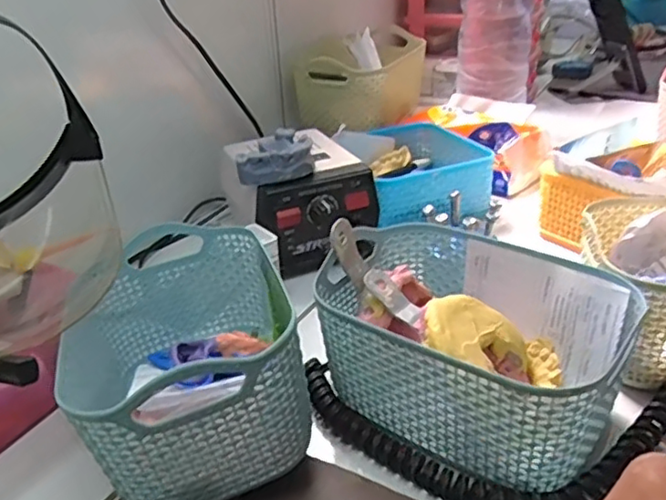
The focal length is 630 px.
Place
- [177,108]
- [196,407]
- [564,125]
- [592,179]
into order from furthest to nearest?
[564,125]
[177,108]
[592,179]
[196,407]

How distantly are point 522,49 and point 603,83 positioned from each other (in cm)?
28.4

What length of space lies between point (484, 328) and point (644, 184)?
0.208 m

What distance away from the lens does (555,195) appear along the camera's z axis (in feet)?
1.756

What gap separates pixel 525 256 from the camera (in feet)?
1.270

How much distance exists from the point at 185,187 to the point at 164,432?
441 millimetres

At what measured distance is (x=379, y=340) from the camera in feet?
1.078

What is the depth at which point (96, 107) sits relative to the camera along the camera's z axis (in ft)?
2.154

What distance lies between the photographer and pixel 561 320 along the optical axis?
375mm

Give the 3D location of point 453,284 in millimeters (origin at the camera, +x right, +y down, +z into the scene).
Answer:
(81, 23, 426)

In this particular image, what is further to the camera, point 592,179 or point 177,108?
point 177,108

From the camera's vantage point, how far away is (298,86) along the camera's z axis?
0.685 m

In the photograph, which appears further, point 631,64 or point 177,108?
point 631,64

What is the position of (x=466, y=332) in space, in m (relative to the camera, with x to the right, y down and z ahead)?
(0.073, 0.045, 0.344)

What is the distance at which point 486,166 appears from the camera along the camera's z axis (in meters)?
0.574

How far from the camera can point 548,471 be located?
1.012 feet

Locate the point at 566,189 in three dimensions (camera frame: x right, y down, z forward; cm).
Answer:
(19.3, -5.0, 52.4)

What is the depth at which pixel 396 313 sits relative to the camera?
0.370 meters

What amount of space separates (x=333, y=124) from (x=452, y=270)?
0.320 metres

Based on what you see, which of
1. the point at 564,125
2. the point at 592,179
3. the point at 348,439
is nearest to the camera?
the point at 348,439

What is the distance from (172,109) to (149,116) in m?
0.027

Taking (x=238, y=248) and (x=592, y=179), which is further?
(x=592, y=179)

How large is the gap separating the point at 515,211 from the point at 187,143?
1.131 feet
